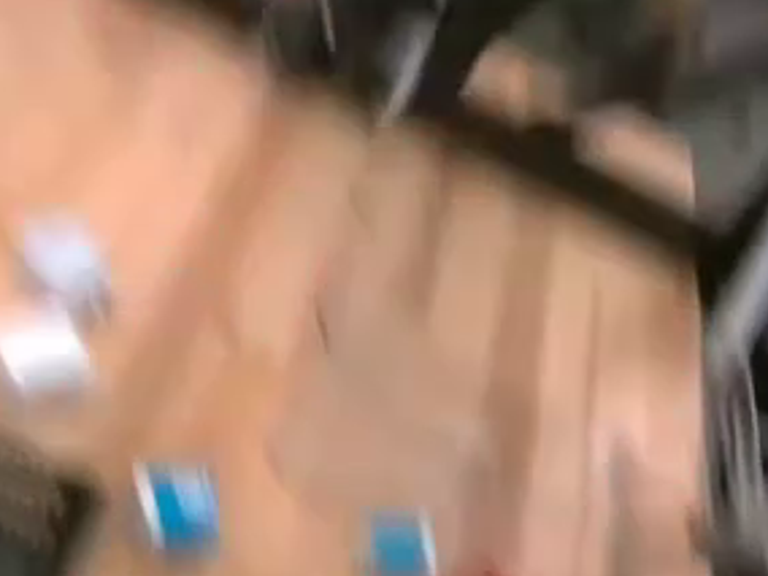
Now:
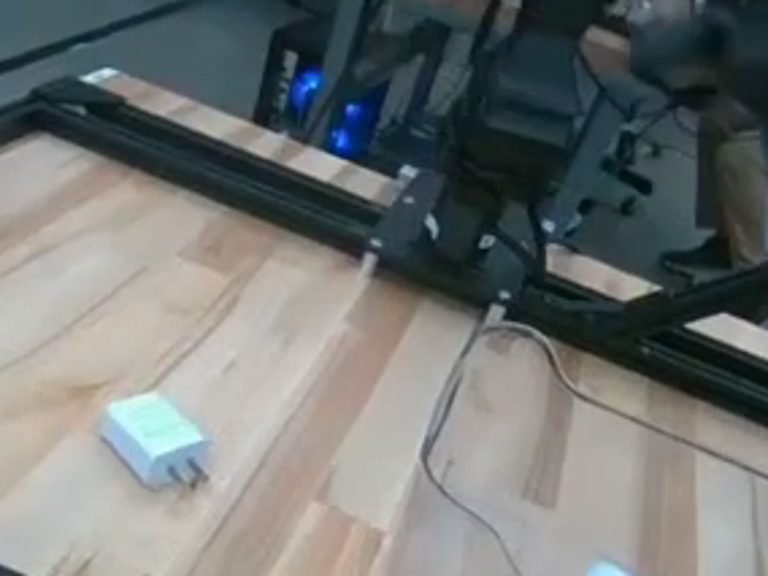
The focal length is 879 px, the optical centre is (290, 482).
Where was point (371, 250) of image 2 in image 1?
[262, 36]
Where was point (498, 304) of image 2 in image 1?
[389, 103]
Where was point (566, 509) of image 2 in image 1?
[435, 320]
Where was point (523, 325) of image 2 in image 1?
[407, 122]
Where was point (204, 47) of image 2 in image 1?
out of view
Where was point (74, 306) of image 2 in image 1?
out of view
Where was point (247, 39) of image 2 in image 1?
out of view
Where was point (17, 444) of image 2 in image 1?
out of view
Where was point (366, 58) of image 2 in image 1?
out of view
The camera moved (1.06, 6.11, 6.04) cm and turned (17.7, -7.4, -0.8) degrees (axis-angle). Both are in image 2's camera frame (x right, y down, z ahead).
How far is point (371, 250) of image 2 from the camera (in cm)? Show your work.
In image 1: (262, 36)
Lens distortion: small
With the camera's turn undone = (262, 36) rotated by (-17.7, 7.4, 0.8) degrees = (378, 339)
Parallax in y = 339 − 250 = 89 px
Pixels from centre = 339 − 482 = -143 px
Depth = (focal length × move down − pixels from centre × move ahead) ÷ parallax = (879 × 6.11 − (-143) × 6.04) ÷ 89 = (5370.69 − (-863.72)) ÷ 89 = 6234.41 ÷ 89 = 70.0 cm
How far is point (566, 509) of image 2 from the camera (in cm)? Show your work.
In image 1: (435, 320)
Lens distortion: small
With the camera's turn undone = (435, 320) rotated by (-17.7, 7.4, 0.8) degrees = (554, 596)
Parallax in y = 596 − 509 = 87 px
Pixels from centre = 596 − 482 = 114 px
Depth = (focal length × move down − pixels from centre × move ahead) ÷ parallax = (879 × 6.11 − 114 × 6.04) ÷ 87 = (5370.69 − 688.56) ÷ 87 = 4682.13 ÷ 87 = 53.8 cm
